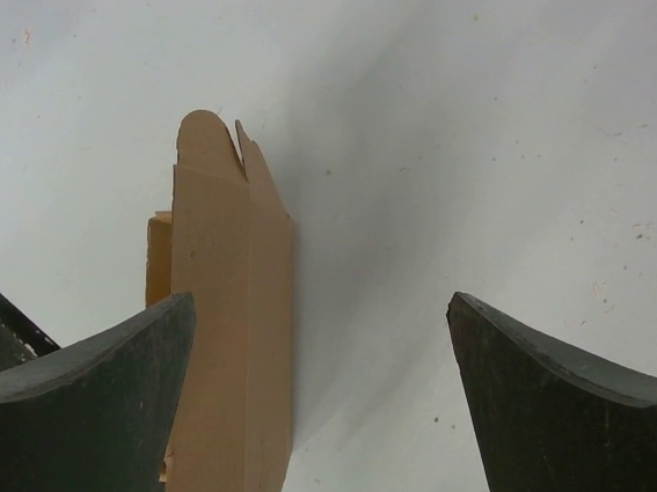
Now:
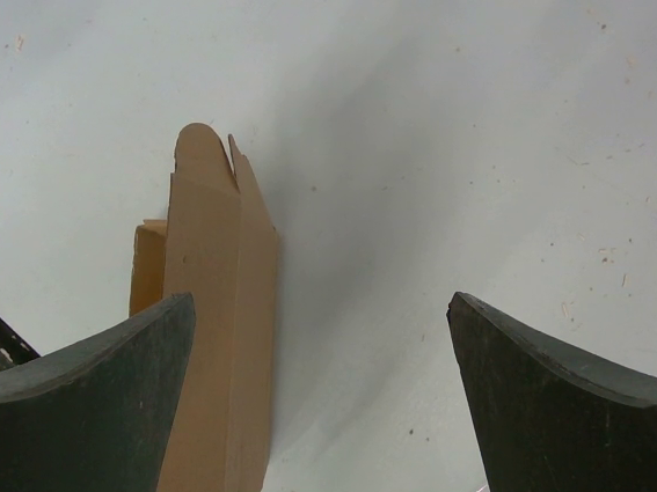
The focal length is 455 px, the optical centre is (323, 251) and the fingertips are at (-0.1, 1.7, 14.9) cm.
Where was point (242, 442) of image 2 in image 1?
[261, 437]
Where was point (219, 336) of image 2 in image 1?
[231, 331]
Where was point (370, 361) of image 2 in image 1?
[392, 349]
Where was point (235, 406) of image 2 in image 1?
[251, 402]
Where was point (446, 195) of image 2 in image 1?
[467, 173]
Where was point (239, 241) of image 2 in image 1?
[248, 232]
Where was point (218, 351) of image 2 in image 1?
[230, 347]
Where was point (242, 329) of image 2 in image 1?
[256, 322]
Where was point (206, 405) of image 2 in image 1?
[221, 402]
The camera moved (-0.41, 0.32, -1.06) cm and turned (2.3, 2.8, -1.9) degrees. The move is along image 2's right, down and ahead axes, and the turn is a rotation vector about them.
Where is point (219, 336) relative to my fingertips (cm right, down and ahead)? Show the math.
Same point in image 1: (231, 331)
Lens distortion: small
Corrected for the turn = (231, 331) rotated by (-2.3, -2.8, 1.9) degrees = (204, 347)
Shift in x = 204 - 219 = -15 px
Pixels from centre = 204 - 323 = -119 px
Depth = (focal length × move right - pixels from centre × move ahead) / shift = (455 × (-0.41) - (-119) × (-1.06)) / (-15) = (-186.55 - 126.14) / (-15) = -312.69 / (-15) = 20.8 cm
Right of the camera = (x - centre x) × depth / focal length = (219 - 323) × 20.8 / 455 = -4.8 cm
Down from the camera = (y - centre y) × depth / focal length = (336 - 251) × 20.8 / 455 = 3.9 cm
Offset = (right, down, depth) - fingertips = (-4.8, 3.9, 20.8) - (-0.1, 1.7, 14.9) = (-4.7, 2.2, 5.9) cm
Between the fingers? no
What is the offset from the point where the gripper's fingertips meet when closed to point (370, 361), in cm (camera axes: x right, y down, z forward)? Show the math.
Same point in image 1: (392, 349)
Lens distortion: small
Corrected for the turn = (392, 349) rotated by (-2.3, -2.8, 1.9) degrees = (366, 370)
Shift in y = 370 - 361 = 9 px, too small to triangulate
Estimated depth ≈ 34.9 cm
Right of the camera = (x - centre x) × depth / focal length = (370 - 323) × 34.9 / 455 = 3.6 cm
Down from the camera = (y - centre y) × depth / focal length = (361 - 251) × 34.9 / 455 = 8.4 cm
Offset = (right, down, depth) - fingertips = (3.6, 8.4, 34.9) - (-0.1, 1.7, 14.9) = (3.7, 6.7, 20.0) cm
Between the fingers? no
